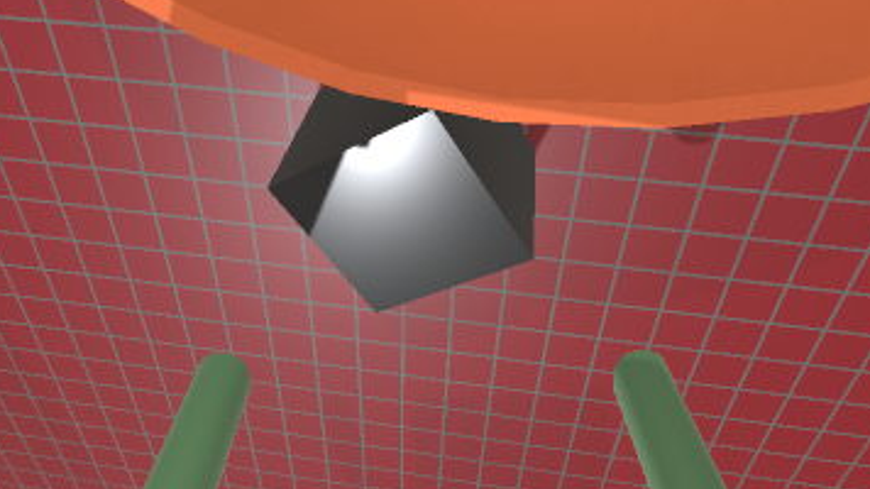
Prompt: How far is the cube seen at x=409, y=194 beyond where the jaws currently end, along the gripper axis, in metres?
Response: ~0.006 m

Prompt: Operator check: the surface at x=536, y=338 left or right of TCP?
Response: right

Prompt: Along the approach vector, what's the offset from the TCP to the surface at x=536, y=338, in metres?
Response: ~0.050 m

